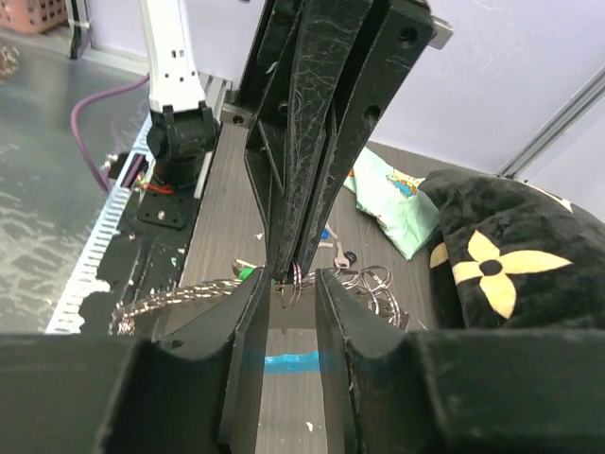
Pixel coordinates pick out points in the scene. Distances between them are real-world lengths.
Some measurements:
### How far is pixel [153, 86] located from pixel [254, 297]?
The distance is about 0.439 m.

### Could you estimate how far pixel [81, 183] is from the camera?
Maybe 0.550 m.

### Which is nearest the camera out of pixel [153, 86] and pixel [541, 82]?
That's pixel [153, 86].

### Okay, pixel [330, 73] versus pixel [22, 79]: which one's closer to the camera?
Pixel [330, 73], it seems.

